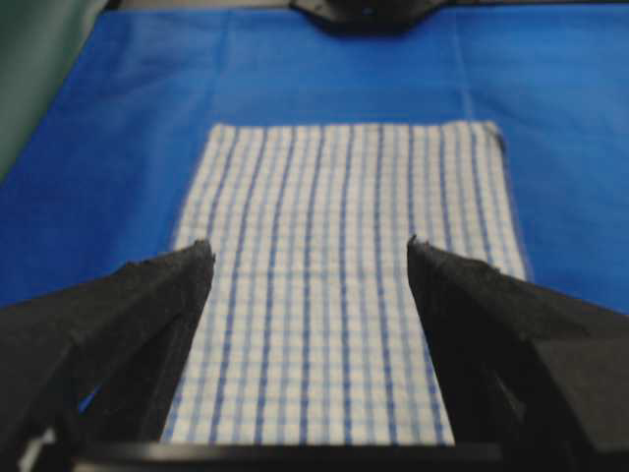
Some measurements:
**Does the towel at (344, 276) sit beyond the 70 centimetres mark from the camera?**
no

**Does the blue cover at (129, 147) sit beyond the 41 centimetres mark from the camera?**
yes

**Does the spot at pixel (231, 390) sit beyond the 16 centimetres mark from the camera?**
yes

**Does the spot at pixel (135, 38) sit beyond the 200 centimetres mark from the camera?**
no

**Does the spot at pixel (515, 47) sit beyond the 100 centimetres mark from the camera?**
no

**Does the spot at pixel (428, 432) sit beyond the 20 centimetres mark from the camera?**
yes

